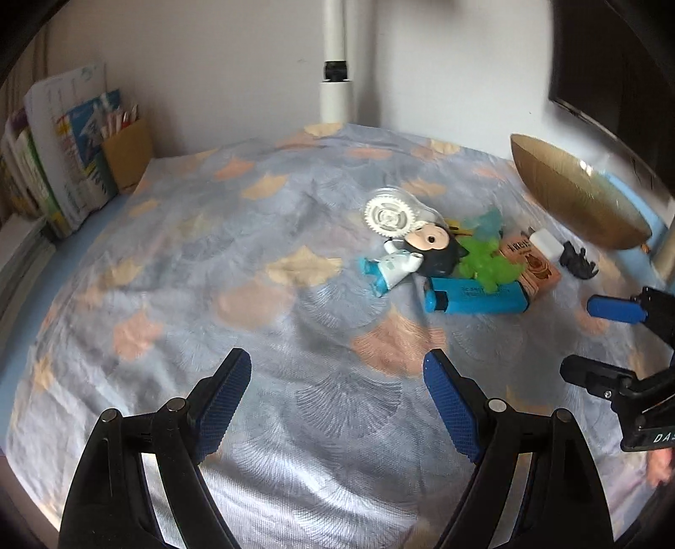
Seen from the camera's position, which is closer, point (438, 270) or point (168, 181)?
point (438, 270)

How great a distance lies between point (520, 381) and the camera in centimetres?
12.0

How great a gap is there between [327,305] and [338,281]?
0.072 feet

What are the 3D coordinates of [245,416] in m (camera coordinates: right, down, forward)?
(-0.046, 0.070, 0.117)

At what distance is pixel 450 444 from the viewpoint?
4.04 inches

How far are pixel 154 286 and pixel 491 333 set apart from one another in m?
0.257

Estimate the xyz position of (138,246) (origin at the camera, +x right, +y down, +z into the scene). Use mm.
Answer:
(-212, -39, 221)

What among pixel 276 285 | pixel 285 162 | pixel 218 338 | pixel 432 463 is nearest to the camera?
pixel 432 463

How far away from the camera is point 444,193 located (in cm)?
26.8

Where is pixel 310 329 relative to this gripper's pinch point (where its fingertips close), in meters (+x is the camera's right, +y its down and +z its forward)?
(-0.014, -0.006, 0.023)

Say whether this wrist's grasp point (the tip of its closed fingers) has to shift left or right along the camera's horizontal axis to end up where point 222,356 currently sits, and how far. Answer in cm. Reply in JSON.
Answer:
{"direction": "left", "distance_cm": 6.6}

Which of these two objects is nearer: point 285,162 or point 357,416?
point 357,416

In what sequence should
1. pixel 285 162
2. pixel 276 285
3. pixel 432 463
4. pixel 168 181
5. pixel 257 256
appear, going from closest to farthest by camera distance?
1. pixel 432 463
2. pixel 276 285
3. pixel 257 256
4. pixel 285 162
5. pixel 168 181

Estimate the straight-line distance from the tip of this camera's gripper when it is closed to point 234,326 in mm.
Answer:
69

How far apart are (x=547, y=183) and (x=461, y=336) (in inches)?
8.55

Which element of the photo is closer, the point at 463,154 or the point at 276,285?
the point at 276,285

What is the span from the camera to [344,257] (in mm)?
196

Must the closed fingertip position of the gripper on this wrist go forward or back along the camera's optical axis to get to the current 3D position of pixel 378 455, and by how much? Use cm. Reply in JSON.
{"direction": "back", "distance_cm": 2.8}

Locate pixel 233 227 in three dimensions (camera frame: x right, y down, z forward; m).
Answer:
(-0.094, -0.051, 0.228)

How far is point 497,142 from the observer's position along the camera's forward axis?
369mm

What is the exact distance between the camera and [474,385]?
0.256 ft

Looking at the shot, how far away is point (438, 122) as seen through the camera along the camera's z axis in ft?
1.188

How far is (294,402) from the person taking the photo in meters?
0.123

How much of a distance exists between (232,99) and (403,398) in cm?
47.0

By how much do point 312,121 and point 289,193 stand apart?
20.8 cm

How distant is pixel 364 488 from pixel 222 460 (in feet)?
0.231

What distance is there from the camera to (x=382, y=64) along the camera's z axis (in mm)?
296
